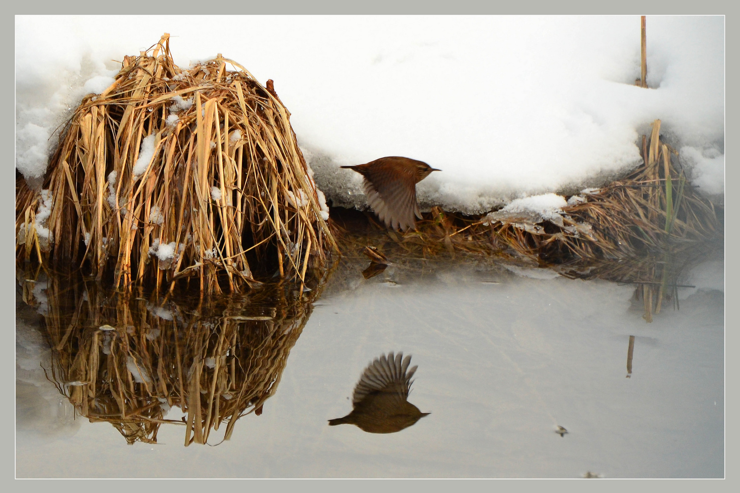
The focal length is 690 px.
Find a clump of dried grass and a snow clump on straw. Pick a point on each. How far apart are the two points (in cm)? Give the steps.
Clump of dried grass: pixel (182, 185), depth ≈ 65.5 cm
Snow clump on straw: pixel (44, 216), depth ≈ 70.7 cm
Offset in the image plane ≈ 15.7 cm
Depth offset = 70.7 - 65.5 = 5.2 cm
Total distance = √(offset in the image plane² + depth offset²) = √(15.7² + 5.2²) = 16.5 cm
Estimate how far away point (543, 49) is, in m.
0.847
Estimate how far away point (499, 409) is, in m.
0.497
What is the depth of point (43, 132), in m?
0.703
